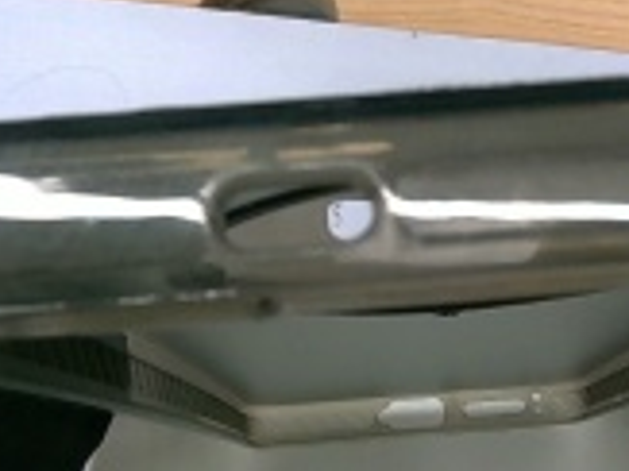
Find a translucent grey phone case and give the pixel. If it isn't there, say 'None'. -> x=437, y=218
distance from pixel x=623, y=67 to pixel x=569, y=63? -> Approx. 1.8 cm.
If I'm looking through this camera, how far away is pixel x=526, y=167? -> Approx. 4.6 cm.
